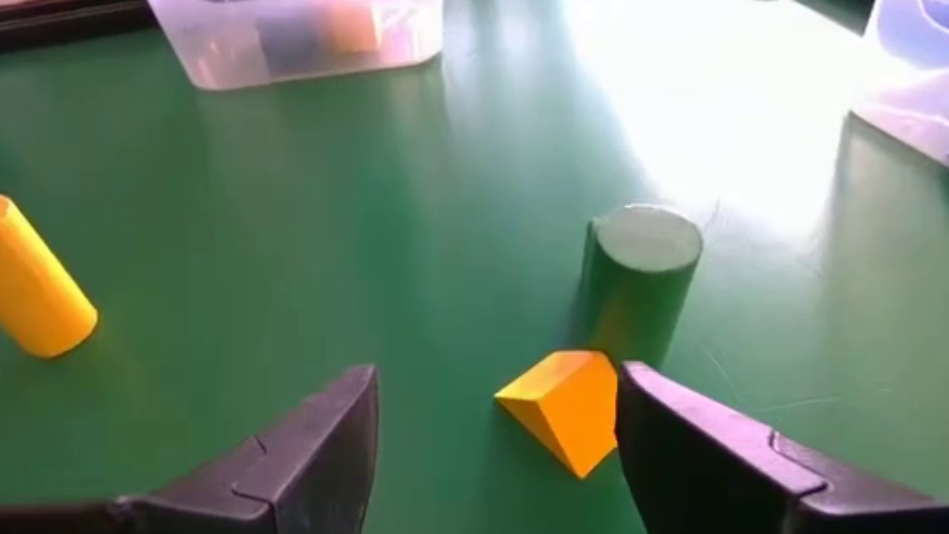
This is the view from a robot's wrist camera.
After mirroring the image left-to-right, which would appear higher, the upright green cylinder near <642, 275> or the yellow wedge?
the upright green cylinder

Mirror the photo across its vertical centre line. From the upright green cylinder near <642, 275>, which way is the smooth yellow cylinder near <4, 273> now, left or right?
right

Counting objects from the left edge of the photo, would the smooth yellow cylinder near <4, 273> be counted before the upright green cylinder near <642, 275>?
yes

